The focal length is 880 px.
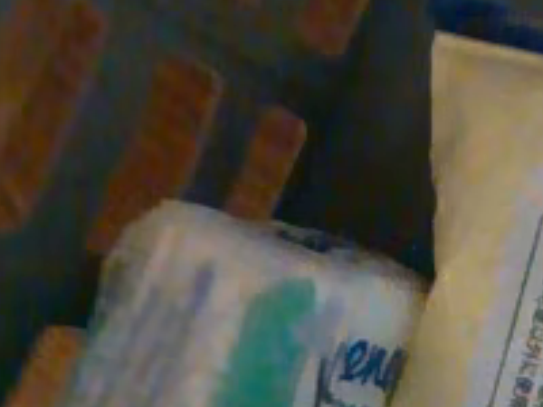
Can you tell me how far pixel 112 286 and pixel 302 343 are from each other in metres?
0.023

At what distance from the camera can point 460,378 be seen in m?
0.116

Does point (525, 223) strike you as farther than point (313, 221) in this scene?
No

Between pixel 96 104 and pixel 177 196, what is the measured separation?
21 millimetres

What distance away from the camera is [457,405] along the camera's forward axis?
11.6 centimetres

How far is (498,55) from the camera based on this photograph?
12.5 centimetres

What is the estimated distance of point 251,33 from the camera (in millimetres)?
115

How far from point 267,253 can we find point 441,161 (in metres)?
0.036

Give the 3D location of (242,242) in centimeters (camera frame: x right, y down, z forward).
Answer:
(-0.3, 0.4, 10.0)

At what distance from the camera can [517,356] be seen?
0.114 metres

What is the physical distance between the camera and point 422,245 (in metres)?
0.131

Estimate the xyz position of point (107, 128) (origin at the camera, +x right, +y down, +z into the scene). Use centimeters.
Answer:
(-1.9, -0.9, 10.1)

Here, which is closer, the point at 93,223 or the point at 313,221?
the point at 93,223

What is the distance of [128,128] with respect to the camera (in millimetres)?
104

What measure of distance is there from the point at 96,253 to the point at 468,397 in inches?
1.98

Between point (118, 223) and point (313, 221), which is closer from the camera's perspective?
point (118, 223)

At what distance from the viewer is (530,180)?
117 millimetres

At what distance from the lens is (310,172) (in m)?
0.136

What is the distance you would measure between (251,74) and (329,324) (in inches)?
1.40

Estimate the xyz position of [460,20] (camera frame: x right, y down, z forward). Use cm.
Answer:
(2.7, -2.7, 13.1)
